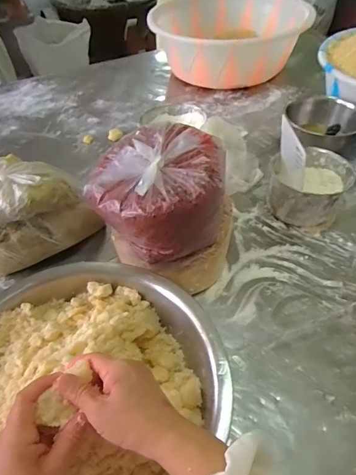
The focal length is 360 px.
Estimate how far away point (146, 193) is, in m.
0.52
